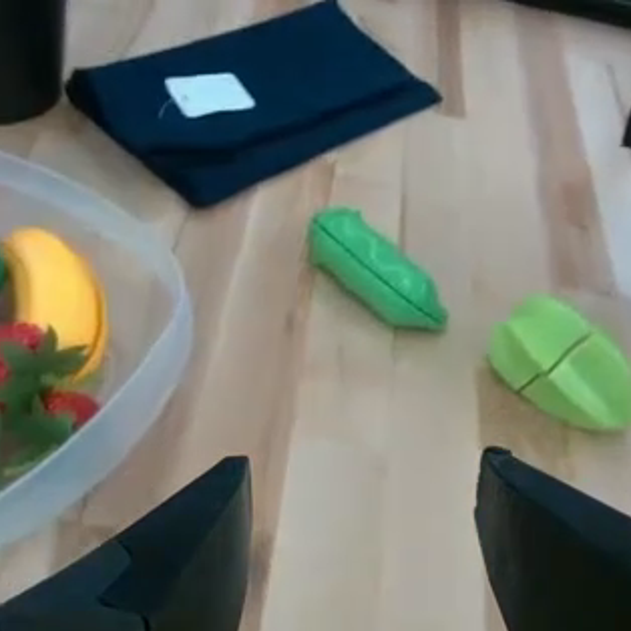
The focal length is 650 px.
how wide is the green pea pod at (358, 254), more than 8 cm? Yes or no?

no

How big is the green pea pod at (358, 254) along its longest side? Answer in centimetres.

8.9

What's the 3D distance the green pea pod at (358, 254) to the banana at (59, 298)? Answer in centimetres.

14.7

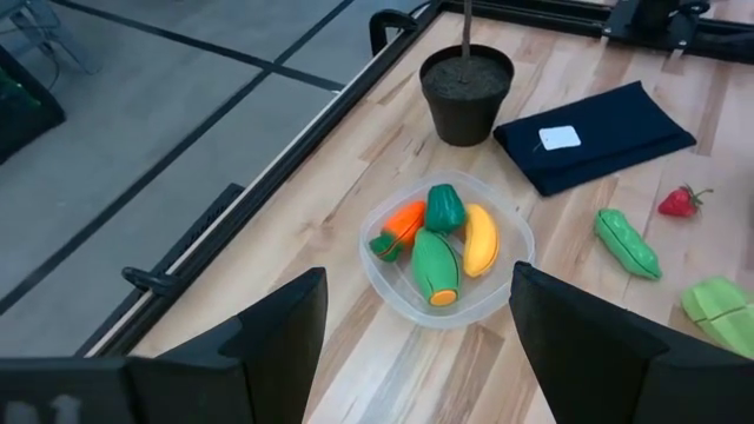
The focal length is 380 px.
how wide is the green pepper at (629, 249), more than 1.8 cm? Yes or no?

yes

How big is the yellow banana along its longest side? Answer in centimetres.

7.8

What's the 3D distance the green pepper at (629, 249) to the yellow banana at (483, 243)? Answer in centimetres.

15.4

